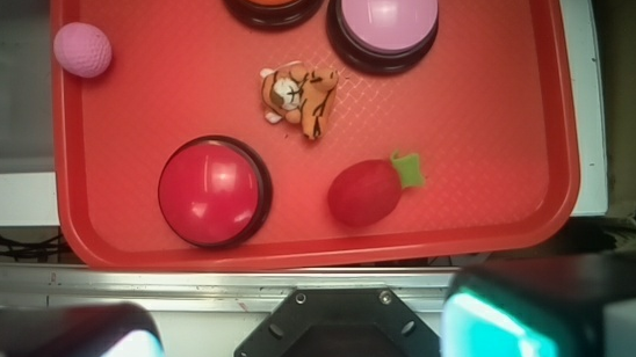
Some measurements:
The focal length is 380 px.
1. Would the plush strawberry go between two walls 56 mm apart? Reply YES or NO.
YES
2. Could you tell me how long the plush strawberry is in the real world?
71 mm
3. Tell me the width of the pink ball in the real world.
41 mm
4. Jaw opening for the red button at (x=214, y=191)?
82 mm
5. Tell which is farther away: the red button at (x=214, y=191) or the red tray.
the red tray
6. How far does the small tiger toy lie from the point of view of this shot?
275 mm
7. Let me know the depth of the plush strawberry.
264 mm
